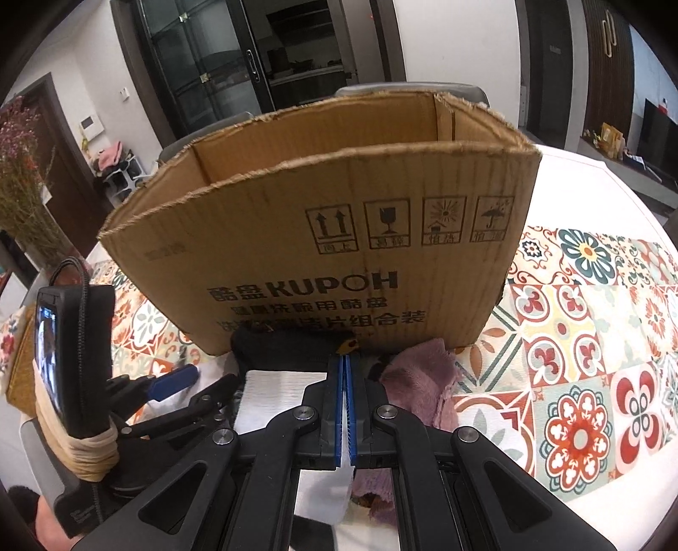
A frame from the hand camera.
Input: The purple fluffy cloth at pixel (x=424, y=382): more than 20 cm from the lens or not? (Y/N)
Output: N
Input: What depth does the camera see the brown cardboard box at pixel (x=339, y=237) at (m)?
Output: 0.102 m
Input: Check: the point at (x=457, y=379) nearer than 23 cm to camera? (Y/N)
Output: Y
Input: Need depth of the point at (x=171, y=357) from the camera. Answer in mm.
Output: 232 mm
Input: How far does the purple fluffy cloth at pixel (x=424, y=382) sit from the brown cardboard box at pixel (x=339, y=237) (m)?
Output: 0.106 m
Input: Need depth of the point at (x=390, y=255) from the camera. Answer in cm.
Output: 10.8 cm
